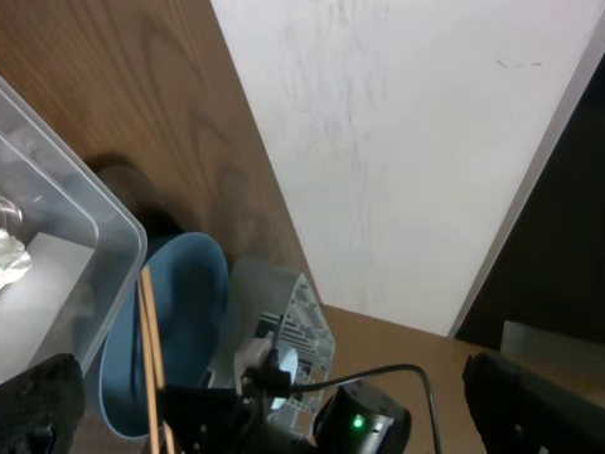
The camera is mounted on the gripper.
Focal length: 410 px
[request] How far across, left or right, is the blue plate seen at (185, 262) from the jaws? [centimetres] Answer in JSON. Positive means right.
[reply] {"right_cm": -9.4}
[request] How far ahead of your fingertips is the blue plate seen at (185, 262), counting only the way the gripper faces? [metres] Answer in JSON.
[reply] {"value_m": 0.317}
